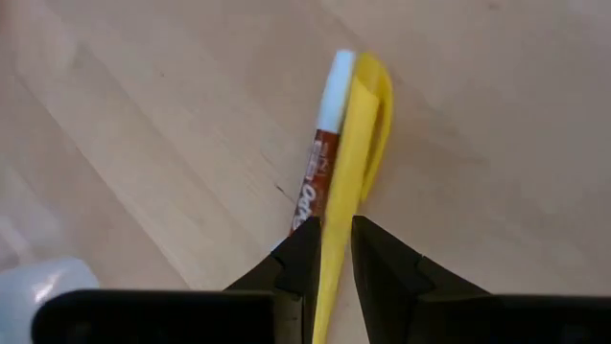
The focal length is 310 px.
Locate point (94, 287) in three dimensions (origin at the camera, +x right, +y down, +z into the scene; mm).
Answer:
(-126, 69, 184)

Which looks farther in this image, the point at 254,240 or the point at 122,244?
the point at 122,244

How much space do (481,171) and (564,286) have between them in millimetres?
48

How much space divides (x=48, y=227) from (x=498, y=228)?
0.243m

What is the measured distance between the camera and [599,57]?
3.79 inches

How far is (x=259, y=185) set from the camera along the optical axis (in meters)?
0.140

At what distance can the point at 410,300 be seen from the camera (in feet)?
0.197

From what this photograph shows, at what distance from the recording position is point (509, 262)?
11.0cm

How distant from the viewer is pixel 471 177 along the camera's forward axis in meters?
0.111

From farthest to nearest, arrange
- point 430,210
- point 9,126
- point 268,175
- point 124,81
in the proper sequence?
point 9,126
point 124,81
point 268,175
point 430,210

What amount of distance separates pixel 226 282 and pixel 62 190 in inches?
4.64

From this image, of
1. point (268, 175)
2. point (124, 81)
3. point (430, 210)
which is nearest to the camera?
point (430, 210)

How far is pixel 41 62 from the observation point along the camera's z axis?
17.8 cm

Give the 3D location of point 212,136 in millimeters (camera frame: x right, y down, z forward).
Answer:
(-43, -17, 145)

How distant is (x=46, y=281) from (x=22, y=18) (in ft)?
0.496

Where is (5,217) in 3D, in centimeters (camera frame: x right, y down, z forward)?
(-19.7, 3.0, 20.4)

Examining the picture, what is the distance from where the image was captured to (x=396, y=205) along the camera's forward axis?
0.121 m

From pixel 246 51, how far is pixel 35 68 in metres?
0.138

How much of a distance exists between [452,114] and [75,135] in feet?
0.635

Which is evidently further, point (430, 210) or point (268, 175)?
point (268, 175)

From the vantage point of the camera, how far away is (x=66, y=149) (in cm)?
17.8

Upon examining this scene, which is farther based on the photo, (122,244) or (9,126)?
(9,126)

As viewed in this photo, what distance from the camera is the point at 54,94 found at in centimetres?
17.7
